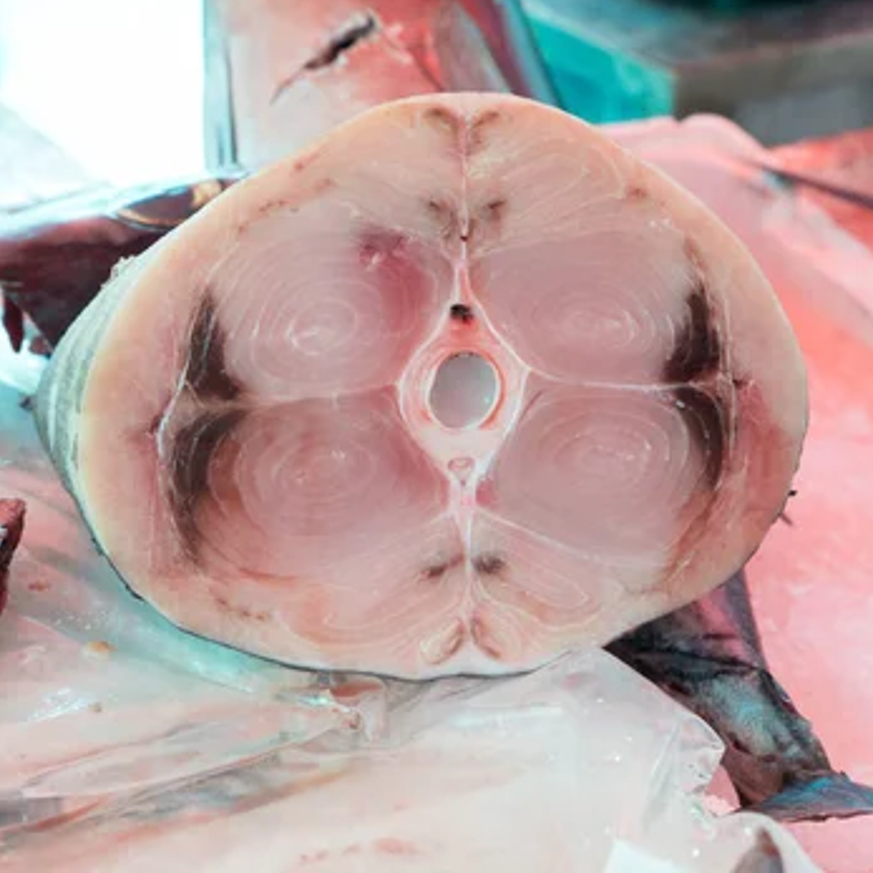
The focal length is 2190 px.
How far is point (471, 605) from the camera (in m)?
0.804
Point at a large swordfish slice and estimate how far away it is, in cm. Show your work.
Position in the image: (428, 396)
Edge pixels: (44, 433), (798, 358)
Apparent size = √((798 − 44)² + (433 − 358)²) = 758 px
Actual size ≈ 27.0 cm
Depth = focal length × actual size / apparent size = 2190 × 27.0 / 758 = 78.0 cm
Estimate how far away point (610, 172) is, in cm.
75.8
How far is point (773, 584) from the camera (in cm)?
110.2
